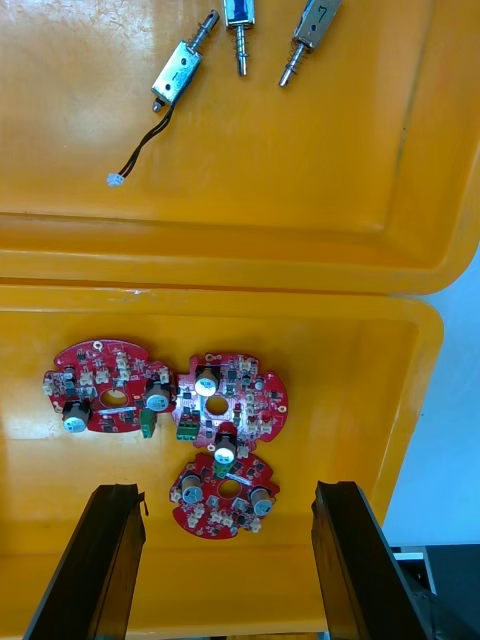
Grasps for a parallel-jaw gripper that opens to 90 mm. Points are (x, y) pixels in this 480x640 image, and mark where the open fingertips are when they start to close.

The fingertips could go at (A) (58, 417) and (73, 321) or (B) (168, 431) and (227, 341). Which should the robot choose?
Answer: B

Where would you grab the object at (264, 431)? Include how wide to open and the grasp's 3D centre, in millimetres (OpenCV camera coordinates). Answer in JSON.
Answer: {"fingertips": [[166, 435], [206, 342]], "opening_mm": 88, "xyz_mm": [-34, 61, 295]}

